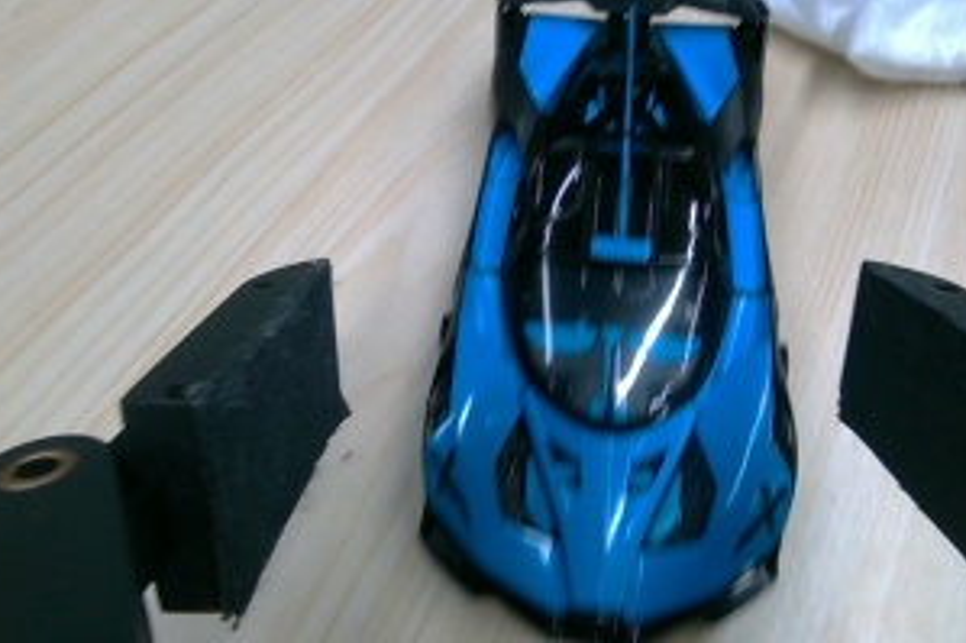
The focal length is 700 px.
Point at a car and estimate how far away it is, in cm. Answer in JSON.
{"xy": [609, 450], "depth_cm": 12.3}
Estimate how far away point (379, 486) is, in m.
0.142
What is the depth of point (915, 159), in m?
0.188
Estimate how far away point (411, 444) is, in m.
0.146
